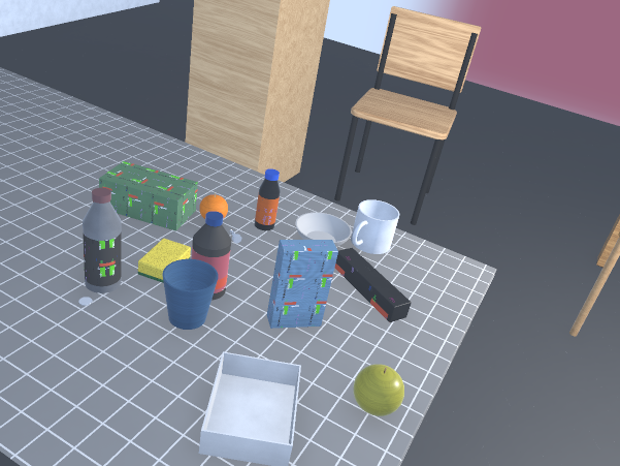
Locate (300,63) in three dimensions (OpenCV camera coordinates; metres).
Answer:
(-0.041, -0.741, 2.559)

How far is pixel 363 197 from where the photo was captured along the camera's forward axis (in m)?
2.896

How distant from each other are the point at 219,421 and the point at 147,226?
1.737 feet

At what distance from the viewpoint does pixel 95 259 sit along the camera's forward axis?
3.240 feet

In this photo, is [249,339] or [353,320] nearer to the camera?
[249,339]

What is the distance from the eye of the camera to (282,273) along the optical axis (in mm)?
961

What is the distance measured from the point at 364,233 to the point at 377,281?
0.167 m

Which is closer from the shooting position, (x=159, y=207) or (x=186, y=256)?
(x=186, y=256)

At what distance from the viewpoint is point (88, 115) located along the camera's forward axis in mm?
1660

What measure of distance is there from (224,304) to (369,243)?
375 mm

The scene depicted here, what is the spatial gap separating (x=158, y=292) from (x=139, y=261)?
0.230 ft

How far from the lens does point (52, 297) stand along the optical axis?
99.5cm

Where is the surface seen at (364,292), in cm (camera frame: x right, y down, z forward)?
(10.7, 11.7, 114.2)

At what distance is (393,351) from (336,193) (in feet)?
5.978

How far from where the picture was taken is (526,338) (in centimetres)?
215.3

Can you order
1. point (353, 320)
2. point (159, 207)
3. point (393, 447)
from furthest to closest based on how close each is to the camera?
point (159, 207) > point (353, 320) > point (393, 447)

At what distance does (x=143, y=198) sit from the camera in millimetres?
1213

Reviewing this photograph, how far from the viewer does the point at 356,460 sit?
0.819 meters

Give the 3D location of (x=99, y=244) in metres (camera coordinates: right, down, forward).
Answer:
(-0.351, 0.019, 0.972)

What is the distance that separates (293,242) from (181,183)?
1.325 feet

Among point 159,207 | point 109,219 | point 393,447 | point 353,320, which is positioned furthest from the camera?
point 159,207

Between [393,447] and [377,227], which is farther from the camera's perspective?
[377,227]

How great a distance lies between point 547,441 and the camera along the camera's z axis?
5.717ft
